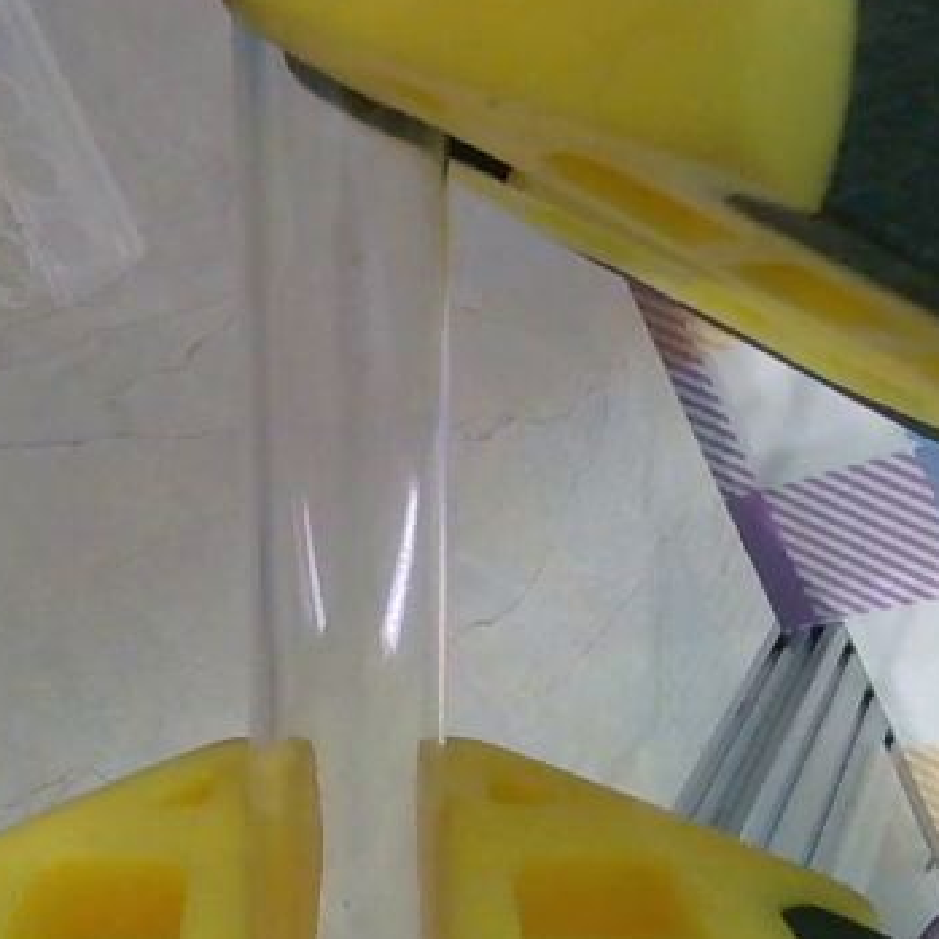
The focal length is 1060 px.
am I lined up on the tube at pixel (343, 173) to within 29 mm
No

